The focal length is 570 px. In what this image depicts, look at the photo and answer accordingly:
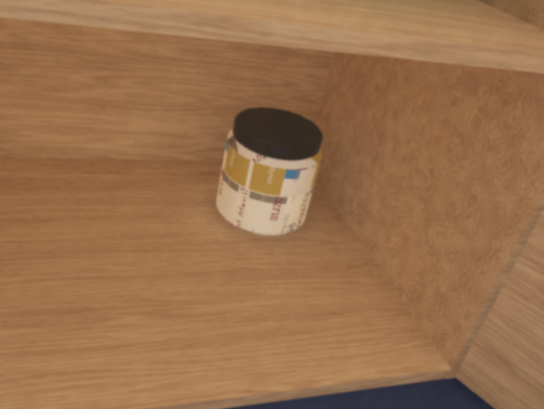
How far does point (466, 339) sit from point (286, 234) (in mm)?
193

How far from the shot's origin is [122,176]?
571 millimetres

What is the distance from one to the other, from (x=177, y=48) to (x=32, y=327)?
0.297 m

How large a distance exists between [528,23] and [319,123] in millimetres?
302

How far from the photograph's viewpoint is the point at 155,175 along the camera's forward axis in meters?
0.585

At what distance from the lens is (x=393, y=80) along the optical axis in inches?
19.81

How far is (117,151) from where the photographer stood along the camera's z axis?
23.37 inches

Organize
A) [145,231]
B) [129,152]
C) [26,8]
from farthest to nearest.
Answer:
1. [129,152]
2. [145,231]
3. [26,8]

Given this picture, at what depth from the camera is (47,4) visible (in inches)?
8.17

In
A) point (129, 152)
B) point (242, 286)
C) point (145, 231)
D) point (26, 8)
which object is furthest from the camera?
point (129, 152)

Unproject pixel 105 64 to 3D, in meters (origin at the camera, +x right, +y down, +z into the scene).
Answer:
(-0.158, -0.133, 0.540)

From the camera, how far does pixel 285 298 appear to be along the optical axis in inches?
18.24

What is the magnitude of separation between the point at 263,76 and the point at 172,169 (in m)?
0.137

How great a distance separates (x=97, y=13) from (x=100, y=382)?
23.8 cm

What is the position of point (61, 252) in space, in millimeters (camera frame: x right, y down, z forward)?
(-169, 39, 456)

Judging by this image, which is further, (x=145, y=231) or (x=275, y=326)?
(x=145, y=231)

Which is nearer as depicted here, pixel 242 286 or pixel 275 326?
pixel 275 326

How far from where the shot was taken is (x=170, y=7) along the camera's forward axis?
224 mm

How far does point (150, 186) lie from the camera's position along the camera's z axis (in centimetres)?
56.6

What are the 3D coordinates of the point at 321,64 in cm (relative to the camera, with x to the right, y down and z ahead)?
(5.3, -15.0, 61.0)

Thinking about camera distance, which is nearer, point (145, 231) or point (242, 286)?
point (242, 286)

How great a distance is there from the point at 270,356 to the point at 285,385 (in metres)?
0.026

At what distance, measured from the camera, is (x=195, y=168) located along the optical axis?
2.018ft
